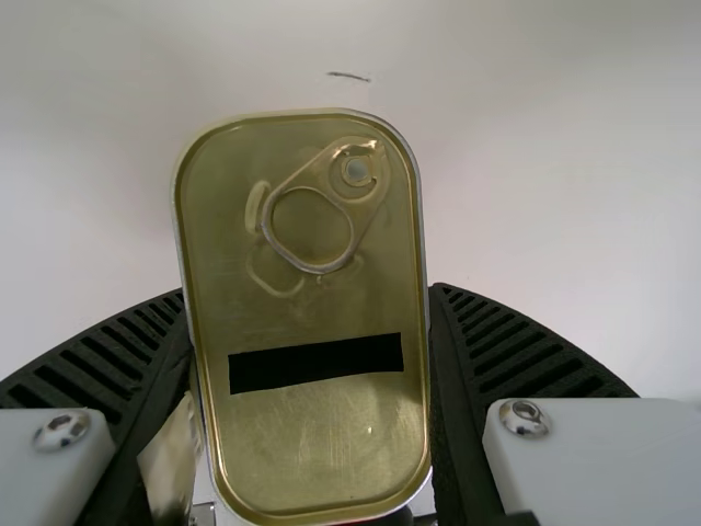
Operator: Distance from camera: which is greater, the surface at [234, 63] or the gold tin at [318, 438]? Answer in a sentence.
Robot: From the camera's viewpoint, the farther of the surface at [234, 63] and the gold tin at [318, 438] is the surface at [234, 63].
